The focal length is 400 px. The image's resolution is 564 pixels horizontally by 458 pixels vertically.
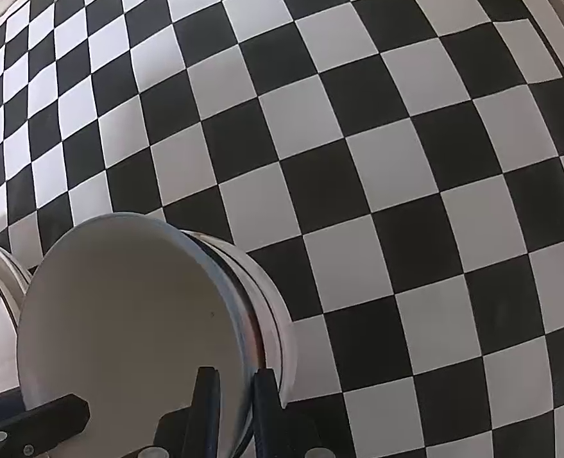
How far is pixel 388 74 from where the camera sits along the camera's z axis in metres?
0.202

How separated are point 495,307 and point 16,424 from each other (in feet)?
0.716

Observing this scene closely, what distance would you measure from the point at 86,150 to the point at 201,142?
94mm

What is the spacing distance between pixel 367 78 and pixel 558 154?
11.2 cm

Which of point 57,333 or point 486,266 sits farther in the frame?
point 486,266

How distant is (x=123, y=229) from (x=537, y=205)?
0.191 m

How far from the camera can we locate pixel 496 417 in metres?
0.166

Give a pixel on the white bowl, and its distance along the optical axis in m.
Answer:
[134,319], 0.143 m

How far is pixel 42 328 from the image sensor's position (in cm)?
14.0

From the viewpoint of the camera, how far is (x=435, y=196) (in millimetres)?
190

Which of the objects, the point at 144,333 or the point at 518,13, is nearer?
the point at 144,333

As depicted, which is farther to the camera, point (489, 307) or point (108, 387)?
point (489, 307)

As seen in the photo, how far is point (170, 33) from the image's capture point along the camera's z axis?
247mm

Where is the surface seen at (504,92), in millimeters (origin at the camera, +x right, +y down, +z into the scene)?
(122, -77, 183)

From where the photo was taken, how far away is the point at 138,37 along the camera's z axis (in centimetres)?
25.5

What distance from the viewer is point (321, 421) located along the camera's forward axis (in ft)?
0.631

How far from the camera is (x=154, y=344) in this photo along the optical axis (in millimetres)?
145

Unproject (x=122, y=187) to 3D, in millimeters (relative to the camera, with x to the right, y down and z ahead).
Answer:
(-101, -28, 242)
